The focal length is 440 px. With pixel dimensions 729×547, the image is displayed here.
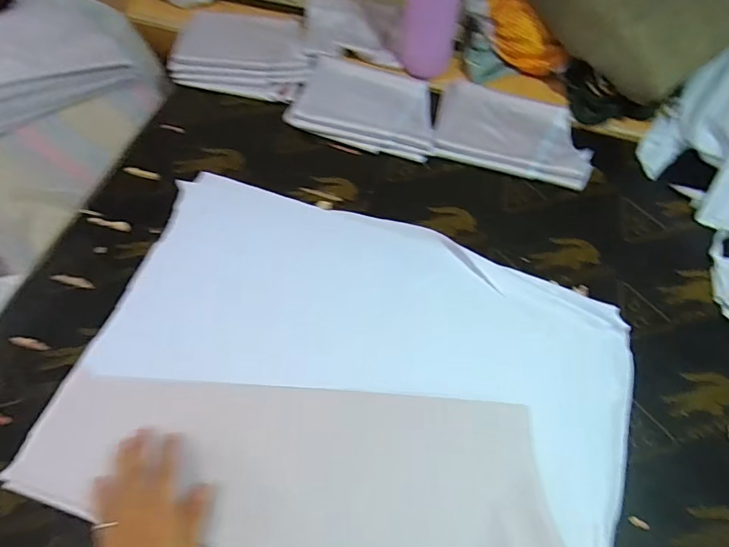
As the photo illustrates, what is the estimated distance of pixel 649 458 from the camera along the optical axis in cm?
52.0

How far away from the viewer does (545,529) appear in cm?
47.5

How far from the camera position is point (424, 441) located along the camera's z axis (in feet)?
1.808

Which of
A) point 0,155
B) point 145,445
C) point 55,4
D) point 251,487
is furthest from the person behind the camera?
point 55,4

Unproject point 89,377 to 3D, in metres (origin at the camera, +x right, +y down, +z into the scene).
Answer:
(-0.336, 0.128, 0.557)

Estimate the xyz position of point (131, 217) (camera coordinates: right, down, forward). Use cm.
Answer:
(-35.3, -8.4, 68.7)

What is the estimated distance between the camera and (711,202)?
0.665 m

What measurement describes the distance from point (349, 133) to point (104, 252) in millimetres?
419

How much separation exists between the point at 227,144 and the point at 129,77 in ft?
0.772

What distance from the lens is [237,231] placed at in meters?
0.645

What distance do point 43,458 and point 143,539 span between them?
0.578 feet

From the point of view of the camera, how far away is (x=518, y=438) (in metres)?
0.525

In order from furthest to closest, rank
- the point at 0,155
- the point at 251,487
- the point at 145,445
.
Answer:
the point at 0,155, the point at 251,487, the point at 145,445

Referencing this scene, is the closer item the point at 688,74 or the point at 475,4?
the point at 688,74

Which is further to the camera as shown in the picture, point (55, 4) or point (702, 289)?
point (55, 4)

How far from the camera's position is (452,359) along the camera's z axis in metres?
0.566

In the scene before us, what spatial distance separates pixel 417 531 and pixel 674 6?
79.1 centimetres

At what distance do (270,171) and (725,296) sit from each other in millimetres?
725

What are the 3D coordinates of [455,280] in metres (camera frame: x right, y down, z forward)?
(0.125, 0.009, 0.590)

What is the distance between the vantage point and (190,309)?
60.5cm

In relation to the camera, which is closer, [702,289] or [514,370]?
[514,370]

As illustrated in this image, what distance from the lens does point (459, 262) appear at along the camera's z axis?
1.982 feet

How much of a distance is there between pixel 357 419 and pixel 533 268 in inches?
13.35
